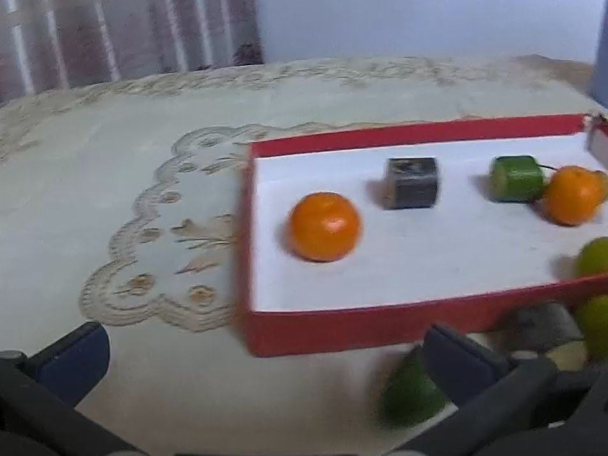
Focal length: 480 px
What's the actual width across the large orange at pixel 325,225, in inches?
1.7 in
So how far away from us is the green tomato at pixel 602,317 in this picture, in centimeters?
18.6 cm
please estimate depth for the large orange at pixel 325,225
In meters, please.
0.274 m
